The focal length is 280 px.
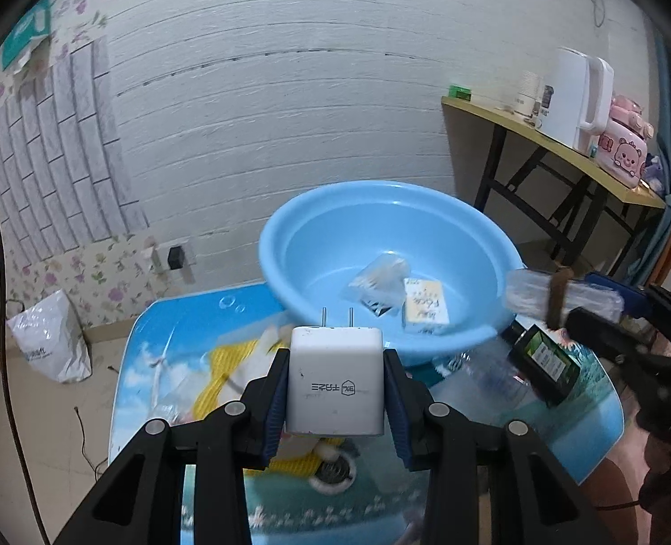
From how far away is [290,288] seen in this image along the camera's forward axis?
194mm

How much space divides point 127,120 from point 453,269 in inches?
30.35

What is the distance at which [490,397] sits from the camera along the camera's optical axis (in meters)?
0.197

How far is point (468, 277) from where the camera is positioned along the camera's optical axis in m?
0.299

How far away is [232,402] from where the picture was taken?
0.078m

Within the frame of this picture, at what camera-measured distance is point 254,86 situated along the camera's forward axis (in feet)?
1.722

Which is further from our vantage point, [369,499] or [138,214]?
[138,214]

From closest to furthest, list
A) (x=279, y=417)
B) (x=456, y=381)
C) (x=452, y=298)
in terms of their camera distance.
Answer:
1. (x=279, y=417)
2. (x=456, y=381)
3. (x=452, y=298)

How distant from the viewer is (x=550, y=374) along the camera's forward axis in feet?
0.670

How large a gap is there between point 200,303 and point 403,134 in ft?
2.296

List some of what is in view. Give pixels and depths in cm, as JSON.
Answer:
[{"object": "white charger", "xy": [336, 381], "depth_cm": 10.1}, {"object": "blue basin", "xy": [289, 220], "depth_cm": 28.7}]

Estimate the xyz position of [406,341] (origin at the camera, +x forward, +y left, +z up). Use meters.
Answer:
(0.161, -0.044, -0.042)

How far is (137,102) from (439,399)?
80.3 centimetres

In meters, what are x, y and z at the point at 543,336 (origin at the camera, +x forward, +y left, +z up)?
(0.244, -0.241, -0.070)

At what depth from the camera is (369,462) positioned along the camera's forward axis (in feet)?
0.596

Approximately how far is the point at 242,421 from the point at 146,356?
265mm

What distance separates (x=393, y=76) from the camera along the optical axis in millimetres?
588

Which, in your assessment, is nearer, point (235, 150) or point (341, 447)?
point (341, 447)
